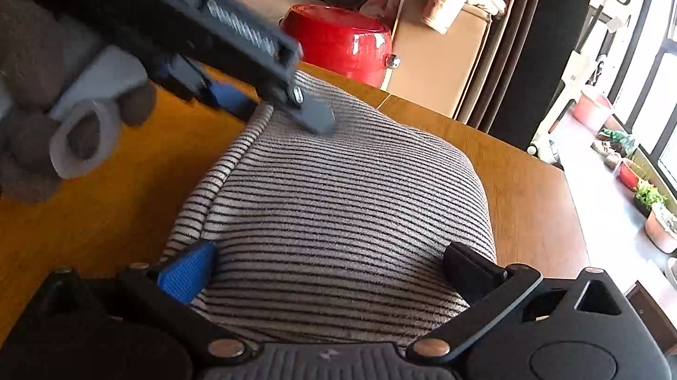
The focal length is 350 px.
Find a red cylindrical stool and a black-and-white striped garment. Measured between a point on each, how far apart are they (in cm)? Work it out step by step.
Red cylindrical stool: at (343, 42), depth ≈ 66.1 cm
Black-and-white striped garment: at (330, 233), depth ≈ 13.3 cm
Offset in the image plane ≈ 27.0 cm
Depth offset = 66.1 - 13.3 = 52.8 cm
Distance = √(offset in the image plane² + depth offset²) = √(27.0² + 52.8²) = 59.3 cm
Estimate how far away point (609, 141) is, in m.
2.163
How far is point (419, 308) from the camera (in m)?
0.116
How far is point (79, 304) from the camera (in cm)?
6.2
